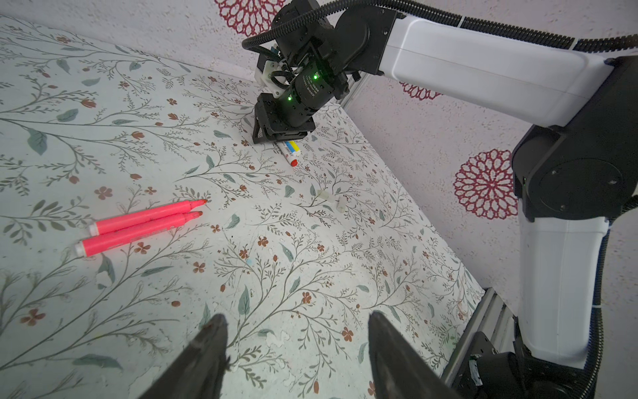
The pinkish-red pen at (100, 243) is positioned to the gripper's left.
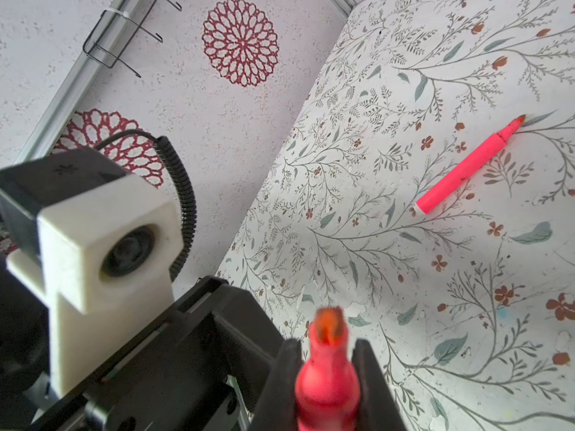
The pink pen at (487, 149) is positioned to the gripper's right.
